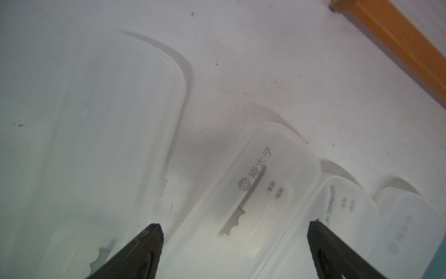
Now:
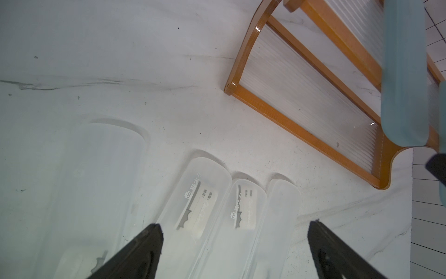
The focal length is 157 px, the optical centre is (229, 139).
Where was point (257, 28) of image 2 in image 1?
out of view
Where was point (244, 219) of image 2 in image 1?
hidden
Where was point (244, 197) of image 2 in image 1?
[339, 210]
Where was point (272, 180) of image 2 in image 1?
[388, 189]
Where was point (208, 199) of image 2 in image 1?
[276, 198]
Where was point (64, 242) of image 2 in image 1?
[59, 213]
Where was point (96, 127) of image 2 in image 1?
[114, 43]
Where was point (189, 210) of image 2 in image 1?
[242, 211]
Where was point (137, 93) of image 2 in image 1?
out of view
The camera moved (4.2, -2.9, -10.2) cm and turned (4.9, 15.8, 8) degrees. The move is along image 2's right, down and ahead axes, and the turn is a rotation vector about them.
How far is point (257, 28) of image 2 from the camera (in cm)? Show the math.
In image 1: out of view, so can't triangulate
Estimated depth ≈ 25.2 cm
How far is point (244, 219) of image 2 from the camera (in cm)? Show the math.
In image 1: hidden, so can't triangulate
Estimated depth ≈ 26.9 cm
